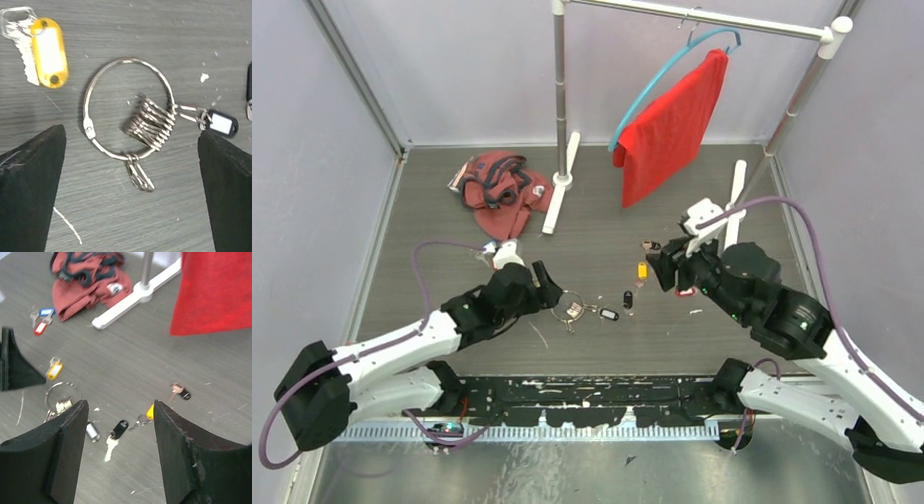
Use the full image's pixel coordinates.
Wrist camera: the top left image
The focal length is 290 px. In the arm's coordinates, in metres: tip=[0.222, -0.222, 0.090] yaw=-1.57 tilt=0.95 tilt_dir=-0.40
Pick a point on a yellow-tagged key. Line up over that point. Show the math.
Yellow-tagged key: at (47, 53)
Going straight down, the gripper lands at: (83, 120)
Offset right in the picture ≈ -0.026 m
Offset up in the picture ≈ 0.047 m
Picture right, in the arm's axes = (cos(yaw), sin(yaw)) = (cos(-1.57), sin(-1.57)) = (0.001, -1.000)
Picture up, in the arm's axes = (-sin(yaw), cos(yaw)) = (1.000, 0.001)
Move = offset right * picture right + offset up * picture up = -0.026 * (0.001, -1.000) + 0.047 * (1.000, 0.001) = (0.047, 0.026) m
Goal = tip + move = (0.222, -0.222) + (0.047, 0.026) = (0.269, -0.196) m
Length of the move = sqrt(0.047^2 + 0.026^2) = 0.054 m
Lined up before the move (within 0.02 m)? 0.054 >= 0.02, so no
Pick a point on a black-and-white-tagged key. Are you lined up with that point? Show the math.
Black-and-white-tagged key: at (221, 123)
Going straight down, the gripper lands at: (83, 120)
Offset right in the picture ≈ 0.142 m
Offset up in the picture ≈ -0.009 m
Picture right, in the arm's axes = (cos(yaw), sin(yaw)) = (cos(-1.57), sin(-1.57)) = (0.001, -1.000)
Picture up, in the arm's axes = (-sin(yaw), cos(yaw)) = (1.000, 0.001)
Move = offset right * picture right + offset up * picture up = 0.142 * (0.001, -1.000) + (-0.009) * (1.000, 0.001) = (-0.009, -0.142) m
Goal = tip + move = (0.222, -0.222) + (-0.009, -0.142) = (0.213, -0.364) m
Length of the move = sqrt((-0.009)^2 + (-0.142)^2) = 0.142 m
Lined up (within 0.02 m)? 0.142 >= 0.02, so no
